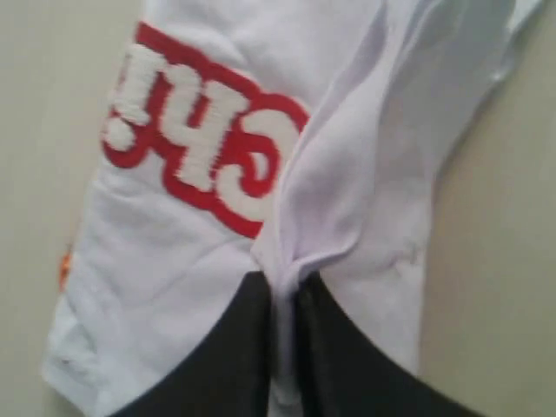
Operator: Report the depth value at the point at [156, 27]. A rough figure will do.
Robot: 0.27 m.
Operator: i need the depth for the point at [212, 155]
A rough figure will do.
Robot: 0.25 m.
Operator: What's the depth of the point at [246, 228] in this frame? A rough figure will do.
Robot: 0.24 m.
Operator: Is the separation between the point at [116, 77] and the camera under 0.65 m? Return a boolean.
Robot: True
